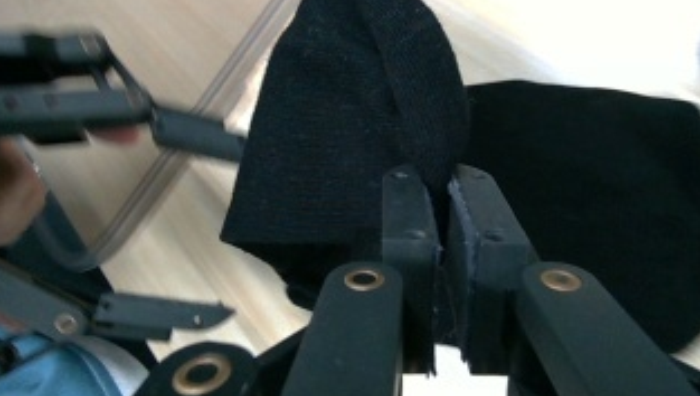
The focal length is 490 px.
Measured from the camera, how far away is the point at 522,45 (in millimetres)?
183

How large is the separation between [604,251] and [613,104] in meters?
0.052

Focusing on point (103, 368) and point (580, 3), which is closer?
point (580, 3)

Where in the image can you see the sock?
(365, 97)

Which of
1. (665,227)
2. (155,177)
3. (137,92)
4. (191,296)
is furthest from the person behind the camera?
(155,177)

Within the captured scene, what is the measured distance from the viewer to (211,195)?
0.787 feet

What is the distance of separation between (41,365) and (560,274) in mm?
280

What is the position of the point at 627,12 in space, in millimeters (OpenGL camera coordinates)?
(102, 68, -167)

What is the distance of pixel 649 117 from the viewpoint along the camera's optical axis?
15.7cm

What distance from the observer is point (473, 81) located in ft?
0.623

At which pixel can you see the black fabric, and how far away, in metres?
(598, 198), 0.161 metres

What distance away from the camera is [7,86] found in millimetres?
172

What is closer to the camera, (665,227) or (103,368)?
(665,227)

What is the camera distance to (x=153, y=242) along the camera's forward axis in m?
0.251

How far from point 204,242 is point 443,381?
5.01 inches

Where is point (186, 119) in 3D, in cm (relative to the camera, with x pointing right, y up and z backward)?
(-5.7, 2.8, -17.5)

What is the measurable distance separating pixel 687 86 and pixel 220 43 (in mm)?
214

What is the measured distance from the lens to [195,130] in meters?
0.175

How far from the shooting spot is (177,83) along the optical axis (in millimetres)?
265
